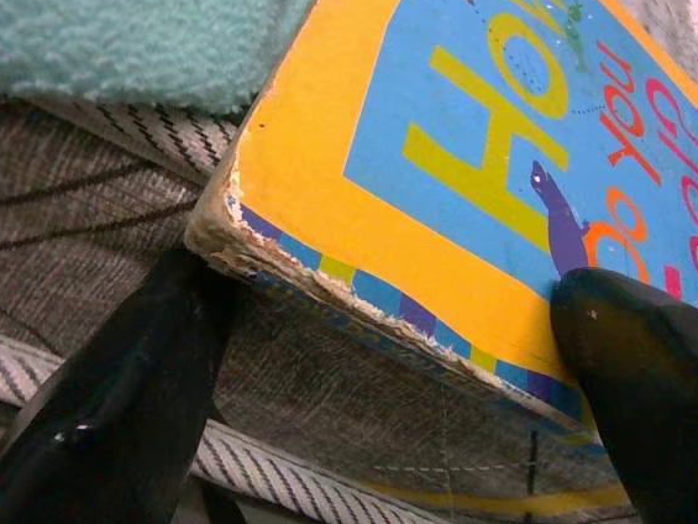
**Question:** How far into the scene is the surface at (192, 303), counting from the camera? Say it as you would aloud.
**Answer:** eight centimetres

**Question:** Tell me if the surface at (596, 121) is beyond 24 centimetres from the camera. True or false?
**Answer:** false

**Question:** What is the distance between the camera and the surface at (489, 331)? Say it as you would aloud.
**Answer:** nine centimetres

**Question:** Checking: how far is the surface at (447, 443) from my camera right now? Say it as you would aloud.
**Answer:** twelve centimetres

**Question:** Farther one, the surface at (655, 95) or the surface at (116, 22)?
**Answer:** the surface at (655, 95)

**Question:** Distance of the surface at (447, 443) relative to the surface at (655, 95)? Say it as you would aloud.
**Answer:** thirteen centimetres

